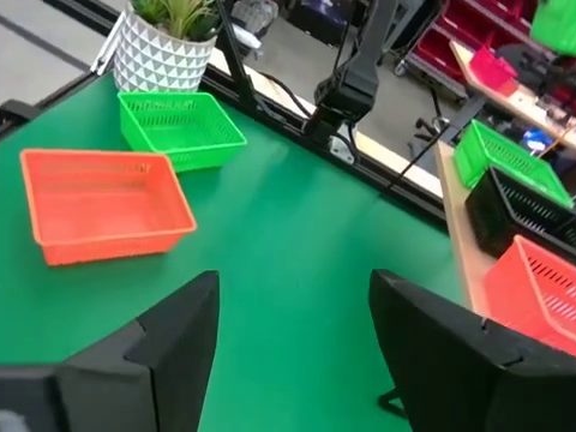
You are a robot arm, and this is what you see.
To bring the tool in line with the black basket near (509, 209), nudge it right.
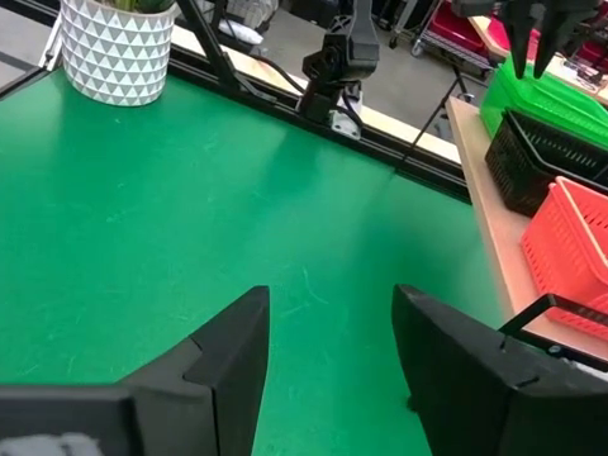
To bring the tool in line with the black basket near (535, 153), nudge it right.
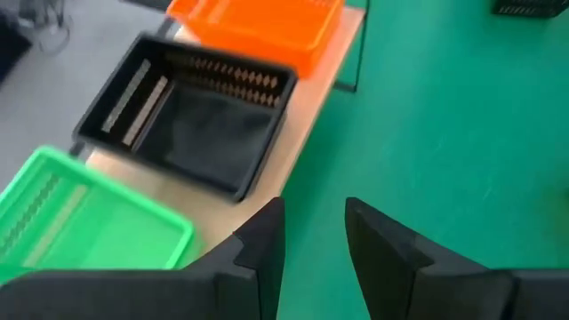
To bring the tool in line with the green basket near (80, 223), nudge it left.
